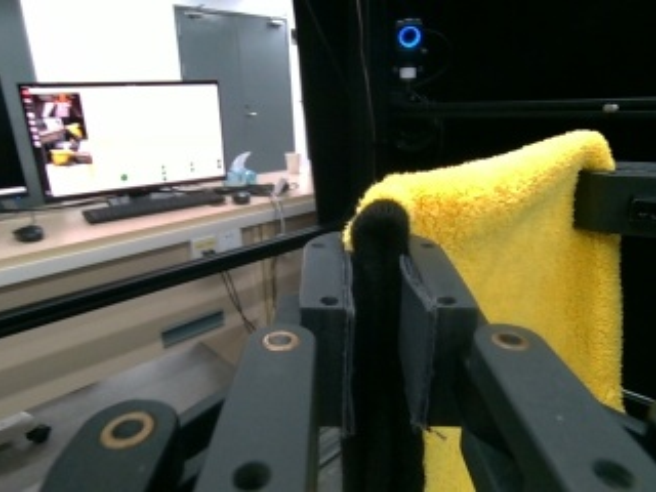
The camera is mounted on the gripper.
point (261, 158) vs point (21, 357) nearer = point (21, 357)
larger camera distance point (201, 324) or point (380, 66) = point (201, 324)
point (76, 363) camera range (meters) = 1.2
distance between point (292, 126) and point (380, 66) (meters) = 3.9
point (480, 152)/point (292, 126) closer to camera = point (480, 152)
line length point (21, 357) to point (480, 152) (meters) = 1.3
